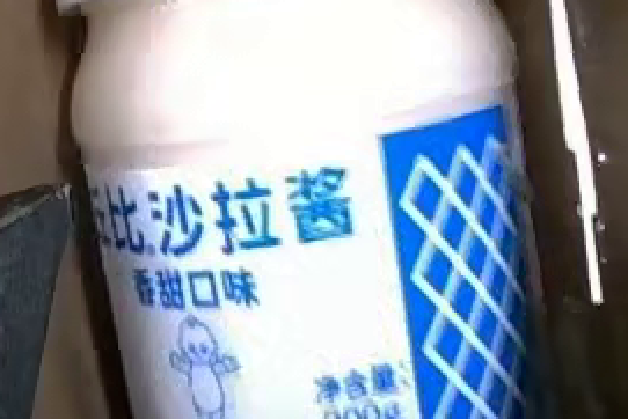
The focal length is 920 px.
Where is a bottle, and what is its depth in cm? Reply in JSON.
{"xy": [304, 269], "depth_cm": 10.0}
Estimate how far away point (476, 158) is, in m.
0.106
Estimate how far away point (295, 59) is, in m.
0.100
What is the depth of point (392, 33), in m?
0.102
